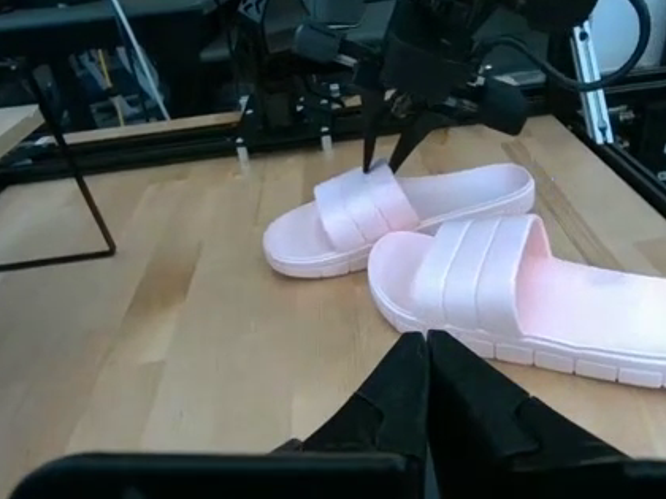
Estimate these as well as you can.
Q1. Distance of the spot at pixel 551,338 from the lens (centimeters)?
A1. Maybe 30.4 cm.

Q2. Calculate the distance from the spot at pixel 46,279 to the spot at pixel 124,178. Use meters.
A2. Approximately 0.221 m.

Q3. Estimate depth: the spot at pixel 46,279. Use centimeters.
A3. 51.1 cm, roughly.

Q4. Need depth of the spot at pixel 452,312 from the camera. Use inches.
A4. Somewhere near 12.8 in.

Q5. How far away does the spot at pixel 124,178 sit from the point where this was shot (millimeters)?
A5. Estimated at 696 mm.

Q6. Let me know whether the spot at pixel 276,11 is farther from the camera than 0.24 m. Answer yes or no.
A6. Yes

